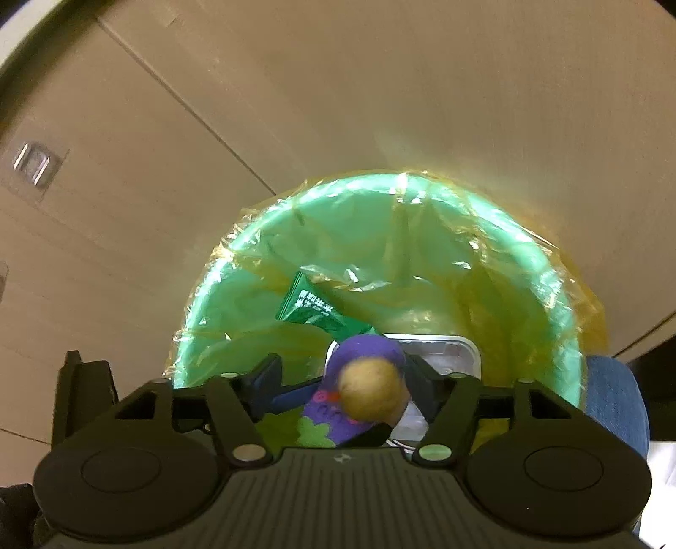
Q: Please report the distance between the lens and the surface at x=254, y=290. Report lengths in inches.
A: About 12.8 inches from the camera.
Q: Which is farther away in this picture, the surface at x=497, y=476 or the surface at x=219, y=265?
A: The surface at x=219, y=265 is more distant.
Q: closer one? the surface at x=227, y=463 / the surface at x=183, y=134
A: Closer: the surface at x=227, y=463
Q: What's the camera's distance to the surface at x=181, y=47? Report lengths in inches.
A: The surface at x=181, y=47 sits about 7.9 inches away.
Q: How far off is the surface at x=328, y=185 from the surface at x=254, y=290? Report lengths in inches.
A: It's about 5.3 inches.
Q: distance from camera to the surface at x=328, y=185? Report lengths in inches.
A: Estimated at 10.9 inches.
